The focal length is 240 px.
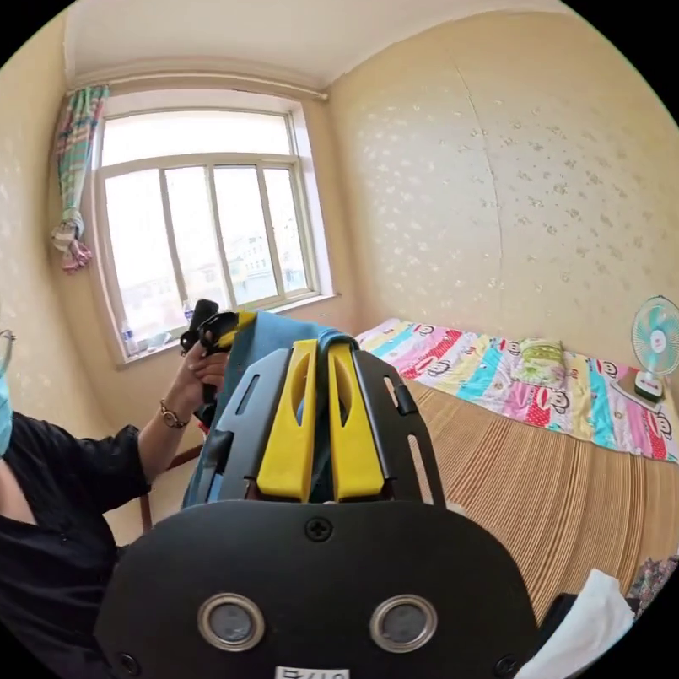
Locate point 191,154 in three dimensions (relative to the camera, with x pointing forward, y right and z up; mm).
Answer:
(1616, -1410, 1858)

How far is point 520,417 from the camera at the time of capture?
3.037ft

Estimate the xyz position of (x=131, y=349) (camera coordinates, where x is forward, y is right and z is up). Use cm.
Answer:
(147.9, -172.4, -7.0)

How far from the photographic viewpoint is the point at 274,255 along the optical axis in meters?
2.348

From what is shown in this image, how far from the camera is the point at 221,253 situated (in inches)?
78.37

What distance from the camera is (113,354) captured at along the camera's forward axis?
1.341 metres

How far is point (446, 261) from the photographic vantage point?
1.866 meters

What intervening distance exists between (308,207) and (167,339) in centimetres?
203.3

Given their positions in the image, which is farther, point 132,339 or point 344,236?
point 344,236

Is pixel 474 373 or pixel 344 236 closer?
pixel 474 373

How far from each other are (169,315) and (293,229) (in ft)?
5.241

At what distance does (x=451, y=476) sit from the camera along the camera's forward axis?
2.418 feet

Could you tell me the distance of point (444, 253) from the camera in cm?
185.3

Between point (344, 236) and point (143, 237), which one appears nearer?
point (143, 237)

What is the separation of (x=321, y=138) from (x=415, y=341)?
8.292 feet

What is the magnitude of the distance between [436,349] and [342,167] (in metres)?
2.251

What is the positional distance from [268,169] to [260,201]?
0.436m

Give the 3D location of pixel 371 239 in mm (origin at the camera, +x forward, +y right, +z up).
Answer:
(2393, 353, 1057)

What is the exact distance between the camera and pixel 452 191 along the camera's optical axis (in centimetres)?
160.2

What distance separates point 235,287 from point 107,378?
4.756 feet

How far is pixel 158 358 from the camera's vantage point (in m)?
1.587
